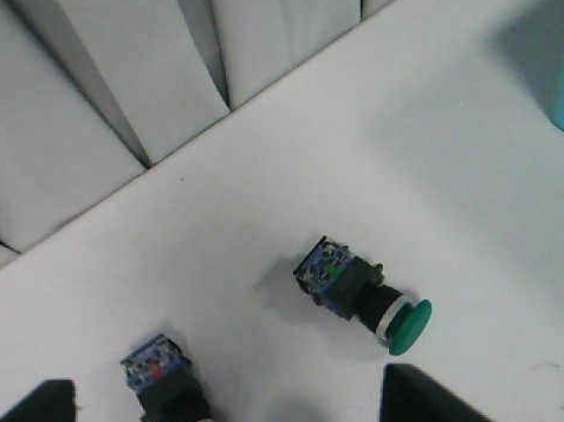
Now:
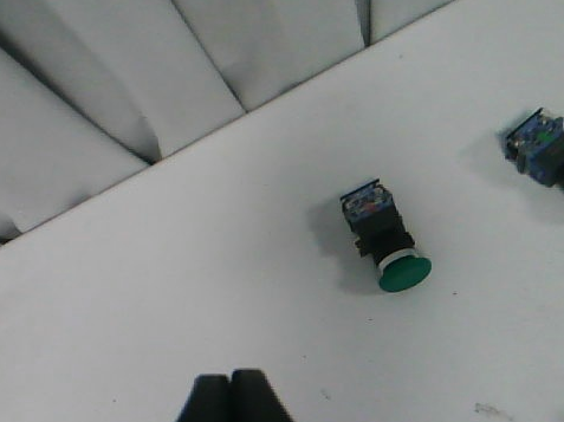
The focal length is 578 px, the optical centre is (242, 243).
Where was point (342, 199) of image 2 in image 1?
[123, 363]
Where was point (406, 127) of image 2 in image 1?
[194, 258]
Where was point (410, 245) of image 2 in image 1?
[206, 414]
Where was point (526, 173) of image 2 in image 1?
[324, 305]
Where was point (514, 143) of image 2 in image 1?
[303, 278]
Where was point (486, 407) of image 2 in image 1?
out of view
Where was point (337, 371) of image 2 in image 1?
out of view
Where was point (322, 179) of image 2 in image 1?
[106, 329]
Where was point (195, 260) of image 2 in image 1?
out of view
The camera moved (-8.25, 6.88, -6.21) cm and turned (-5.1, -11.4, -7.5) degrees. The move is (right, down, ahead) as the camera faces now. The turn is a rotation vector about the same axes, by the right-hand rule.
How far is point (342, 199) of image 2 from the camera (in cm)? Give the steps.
Match in image 1: (123, 363)
Lens distortion: small
Without the rotation = (123, 363) rotated by (5.1, 11.4, 7.5) degrees = (229, 300)
Parallax in x = 229 − 342 = -113 px
Pixels from centre = 229 − 242 = -13 px
Depth = (focal length × move right − pixels from centre × move ahead) / parallax = (578 × (-8.25) − (-13) × (-6.21)) / (-113) = (-4768.5 − 80.73) / (-113) = -4849.23 / (-113) = 42.9 cm
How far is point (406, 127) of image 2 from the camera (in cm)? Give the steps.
Match in image 1: (194, 258)
Lens distortion: small
Without the rotation = (194, 258) rotated by (5.1, 11.4, 7.5) degrees = (311, 208)
Parallax in x = 311 − 406 = -95 px
Pixels from centre = 311 − 242 = 69 px
Depth = (focal length × move right − pixels from centre × move ahead) / parallax = (578 × (-8.25) − 69 × (-6.21)) / (-95) = (-4768.5 − (-428.49)) / (-95) = -4340.01 / (-95) = 45.7 cm
